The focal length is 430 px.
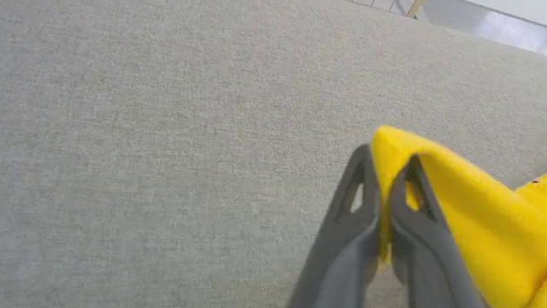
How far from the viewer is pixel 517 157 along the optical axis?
313mm

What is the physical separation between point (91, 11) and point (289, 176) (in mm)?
172

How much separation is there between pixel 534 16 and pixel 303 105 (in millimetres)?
1275

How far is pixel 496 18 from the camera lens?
1215 mm

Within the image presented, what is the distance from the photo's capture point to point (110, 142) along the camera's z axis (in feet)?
0.789

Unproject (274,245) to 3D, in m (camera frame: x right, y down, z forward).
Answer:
(0.001, 0.046, 0.224)

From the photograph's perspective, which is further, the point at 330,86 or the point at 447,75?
the point at 447,75

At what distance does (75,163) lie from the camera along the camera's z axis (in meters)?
0.230

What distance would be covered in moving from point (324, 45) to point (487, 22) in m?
1.150

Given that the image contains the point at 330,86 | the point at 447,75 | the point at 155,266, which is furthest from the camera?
the point at 447,75

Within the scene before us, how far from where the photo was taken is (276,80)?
11.74 inches

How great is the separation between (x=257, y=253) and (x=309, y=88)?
13.1 centimetres

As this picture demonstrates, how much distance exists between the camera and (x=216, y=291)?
20.7 cm

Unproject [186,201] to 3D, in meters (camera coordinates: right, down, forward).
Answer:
(-0.042, 0.024, 0.229)

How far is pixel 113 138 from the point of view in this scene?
0.794ft

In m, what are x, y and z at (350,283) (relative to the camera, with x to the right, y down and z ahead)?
(0.013, 0.022, 0.072)

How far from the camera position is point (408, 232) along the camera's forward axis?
0.248 feet

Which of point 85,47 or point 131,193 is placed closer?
point 131,193

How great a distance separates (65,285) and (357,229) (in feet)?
0.521

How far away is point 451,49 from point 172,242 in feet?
1.093

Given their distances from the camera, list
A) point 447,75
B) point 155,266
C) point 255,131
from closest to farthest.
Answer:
1. point 155,266
2. point 255,131
3. point 447,75

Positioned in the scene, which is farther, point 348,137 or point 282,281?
point 348,137

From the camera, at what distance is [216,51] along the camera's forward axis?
0.302 meters
